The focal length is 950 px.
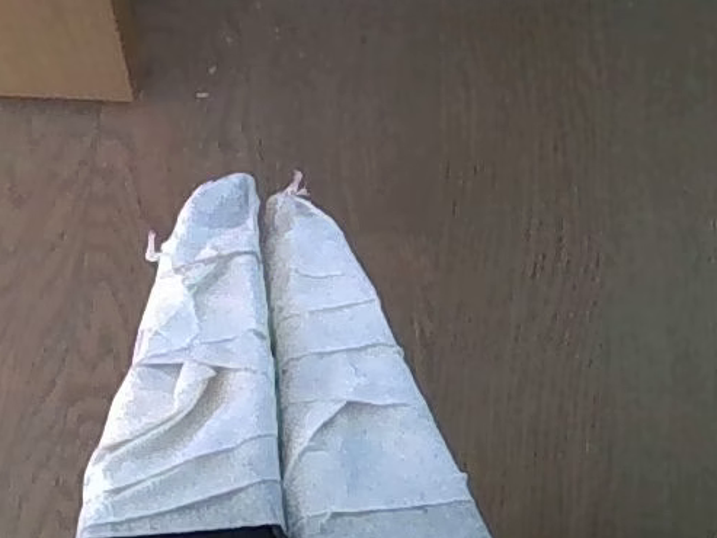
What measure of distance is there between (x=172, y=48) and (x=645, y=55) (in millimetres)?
372

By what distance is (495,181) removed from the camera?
76.2 cm

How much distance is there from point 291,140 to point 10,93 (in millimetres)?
221

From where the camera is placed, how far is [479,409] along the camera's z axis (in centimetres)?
72.3

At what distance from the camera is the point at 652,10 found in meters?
0.813

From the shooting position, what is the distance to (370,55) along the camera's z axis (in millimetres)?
768

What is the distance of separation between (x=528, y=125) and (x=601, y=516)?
29.4 centimetres

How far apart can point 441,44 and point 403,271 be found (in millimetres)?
188

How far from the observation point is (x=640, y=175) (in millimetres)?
781

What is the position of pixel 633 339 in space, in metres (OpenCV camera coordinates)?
(0.195, 0.052, 0.752)

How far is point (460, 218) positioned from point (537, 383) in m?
0.133

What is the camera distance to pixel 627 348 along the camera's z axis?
75.0 centimetres

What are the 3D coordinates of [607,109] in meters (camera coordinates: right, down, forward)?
(0.187, -0.124, 0.789)

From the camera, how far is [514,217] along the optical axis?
2.487 feet

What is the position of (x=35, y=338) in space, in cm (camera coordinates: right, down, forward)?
(-24.1, 5.2, 68.0)

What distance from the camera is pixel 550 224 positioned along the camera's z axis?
2.498 feet

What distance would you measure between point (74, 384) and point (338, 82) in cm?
31.2

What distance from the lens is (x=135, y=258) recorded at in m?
0.702
